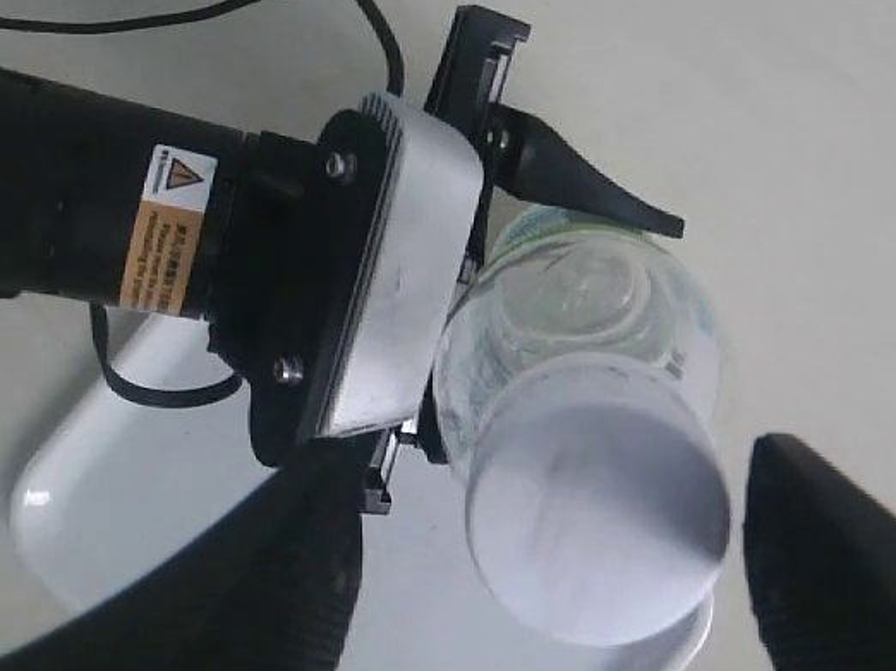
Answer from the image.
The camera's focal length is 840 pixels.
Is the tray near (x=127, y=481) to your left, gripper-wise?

Yes.

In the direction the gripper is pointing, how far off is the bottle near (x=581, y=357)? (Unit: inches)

About 0.8 in.

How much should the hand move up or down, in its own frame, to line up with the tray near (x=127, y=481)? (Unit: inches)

Down 6.0 in.

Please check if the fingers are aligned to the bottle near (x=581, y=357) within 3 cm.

Yes.

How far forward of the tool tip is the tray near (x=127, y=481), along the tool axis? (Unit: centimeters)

About 22.6 cm.

